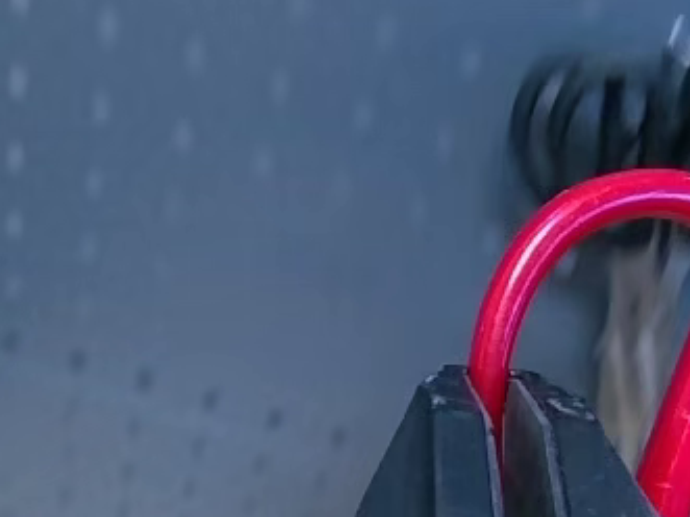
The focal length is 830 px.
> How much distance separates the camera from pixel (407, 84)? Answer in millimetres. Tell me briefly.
Approximately 233 mm.
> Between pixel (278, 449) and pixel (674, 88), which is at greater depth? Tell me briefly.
pixel (278, 449)
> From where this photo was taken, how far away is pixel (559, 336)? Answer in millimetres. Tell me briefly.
Roughly 260 mm from the viewpoint.
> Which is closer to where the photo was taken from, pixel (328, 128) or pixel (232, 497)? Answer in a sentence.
Pixel (328, 128) is nearer.
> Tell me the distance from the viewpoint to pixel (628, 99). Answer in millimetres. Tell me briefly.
Somewhere near 197 mm.
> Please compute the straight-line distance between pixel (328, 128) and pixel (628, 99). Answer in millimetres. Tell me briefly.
Looks like 86 mm.
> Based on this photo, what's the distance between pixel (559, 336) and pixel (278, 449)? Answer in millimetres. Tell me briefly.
approx 113 mm
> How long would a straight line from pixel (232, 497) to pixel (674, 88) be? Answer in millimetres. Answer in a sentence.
It's about 220 mm.
